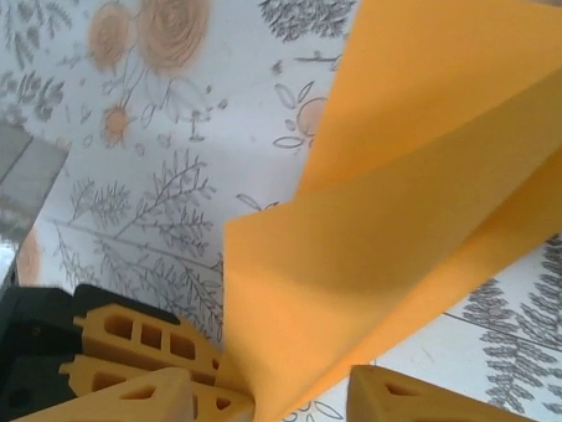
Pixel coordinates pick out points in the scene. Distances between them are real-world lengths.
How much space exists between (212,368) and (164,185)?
74mm

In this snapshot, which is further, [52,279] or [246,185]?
[52,279]

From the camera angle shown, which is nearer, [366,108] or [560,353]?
[560,353]

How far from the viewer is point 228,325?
0.496ft

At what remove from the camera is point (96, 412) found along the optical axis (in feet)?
0.237

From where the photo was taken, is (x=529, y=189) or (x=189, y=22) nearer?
(x=529, y=189)

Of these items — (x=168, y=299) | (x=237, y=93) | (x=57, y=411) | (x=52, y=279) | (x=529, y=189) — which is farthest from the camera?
(x=52, y=279)

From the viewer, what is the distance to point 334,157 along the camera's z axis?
146 mm

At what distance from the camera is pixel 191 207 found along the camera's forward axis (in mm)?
188

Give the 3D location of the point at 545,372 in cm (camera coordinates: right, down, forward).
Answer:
(6.3, 3.9, 11.8)

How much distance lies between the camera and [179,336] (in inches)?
6.83

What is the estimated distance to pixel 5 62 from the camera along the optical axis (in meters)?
0.271

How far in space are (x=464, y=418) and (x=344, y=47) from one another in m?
0.106

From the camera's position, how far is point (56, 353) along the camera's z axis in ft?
0.496

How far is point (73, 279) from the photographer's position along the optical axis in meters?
0.244

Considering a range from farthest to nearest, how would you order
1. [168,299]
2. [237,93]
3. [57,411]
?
[168,299]
[237,93]
[57,411]

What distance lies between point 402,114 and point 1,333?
12.9 cm

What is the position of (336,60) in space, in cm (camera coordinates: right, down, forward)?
(1.6, -4.5, 14.5)

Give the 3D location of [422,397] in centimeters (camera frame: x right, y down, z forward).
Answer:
(2.2, 3.0, 7.8)

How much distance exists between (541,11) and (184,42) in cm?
12.1

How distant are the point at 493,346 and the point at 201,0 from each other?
0.147 meters

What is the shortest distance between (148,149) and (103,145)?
0.032 metres

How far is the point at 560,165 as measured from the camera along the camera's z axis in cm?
10.8
